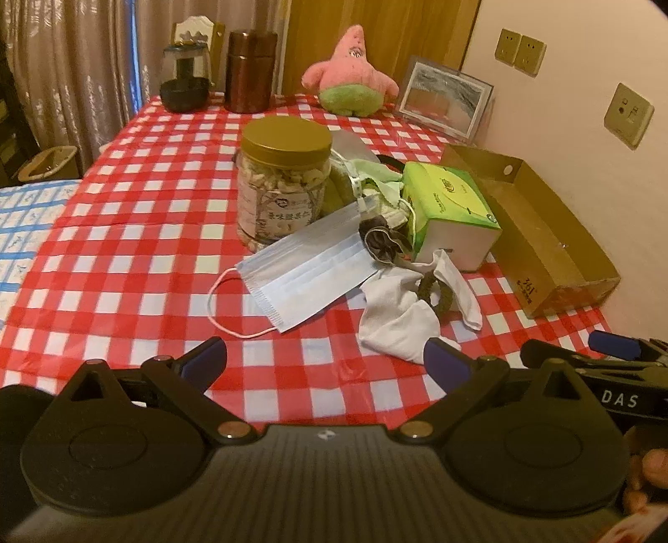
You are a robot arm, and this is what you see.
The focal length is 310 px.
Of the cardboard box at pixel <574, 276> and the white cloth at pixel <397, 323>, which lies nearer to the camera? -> That would be the white cloth.
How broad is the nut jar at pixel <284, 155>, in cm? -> I'd say 9.0 centimeters.
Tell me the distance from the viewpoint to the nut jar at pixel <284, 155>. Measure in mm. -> Looks like 270 millimeters.
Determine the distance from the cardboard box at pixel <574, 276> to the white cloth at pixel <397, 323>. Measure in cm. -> Roughly 38.3 centimeters in a straight line.
